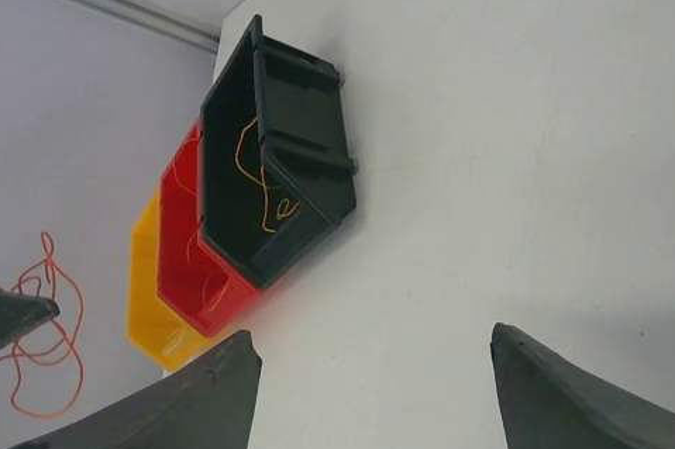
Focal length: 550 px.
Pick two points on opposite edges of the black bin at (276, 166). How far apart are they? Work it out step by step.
Physical size: about 18.3 cm
Edges: (275, 279), (281, 43)
Apparent size = sqrt((281 - 275)^2 + (279 - 43)^2) = 236 px
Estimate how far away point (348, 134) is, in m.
0.436
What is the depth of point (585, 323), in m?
0.242
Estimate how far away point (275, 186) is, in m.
0.479
